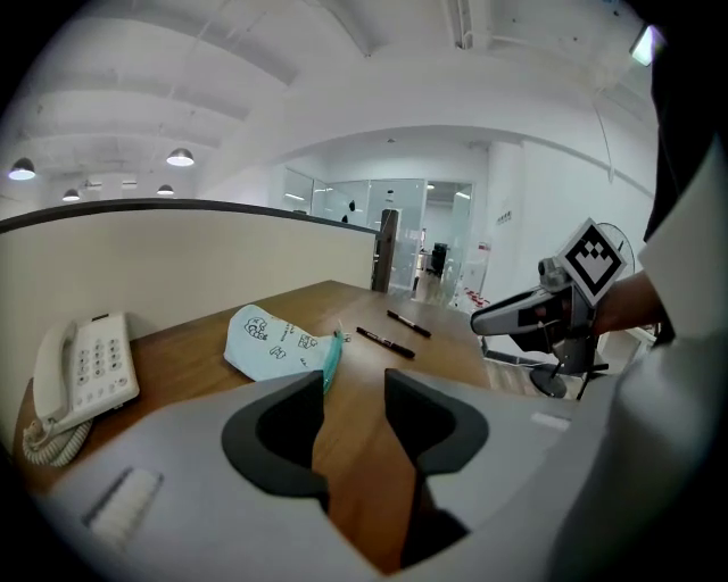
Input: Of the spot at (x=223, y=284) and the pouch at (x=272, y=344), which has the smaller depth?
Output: the pouch at (x=272, y=344)
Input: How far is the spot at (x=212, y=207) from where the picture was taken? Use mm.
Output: about 296 mm
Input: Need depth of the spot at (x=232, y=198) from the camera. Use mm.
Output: about 2842 mm
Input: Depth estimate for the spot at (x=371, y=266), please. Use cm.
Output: about 121.7 cm
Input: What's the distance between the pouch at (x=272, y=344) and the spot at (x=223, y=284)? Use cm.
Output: about 26.8 cm
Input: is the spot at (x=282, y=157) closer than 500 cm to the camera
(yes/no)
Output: yes
